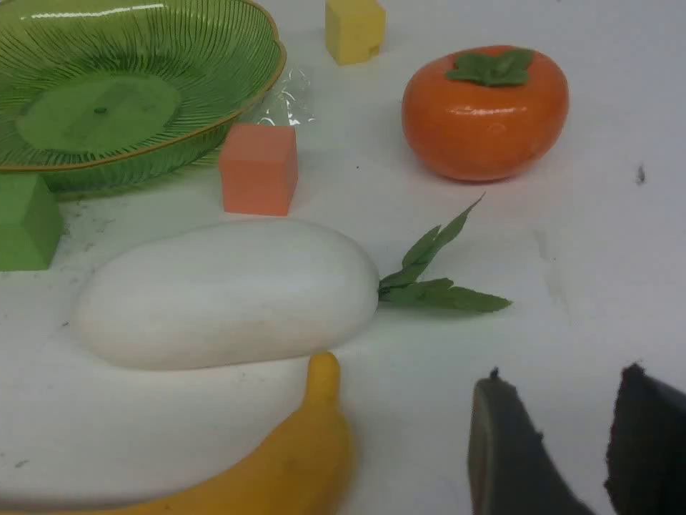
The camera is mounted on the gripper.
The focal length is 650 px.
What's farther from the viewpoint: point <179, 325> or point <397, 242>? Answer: Looks like point <397, 242>.
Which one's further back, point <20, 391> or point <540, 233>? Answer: Point <540, 233> is the more distant one.
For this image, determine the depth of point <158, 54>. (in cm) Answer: 47.5 centimetres from the camera.
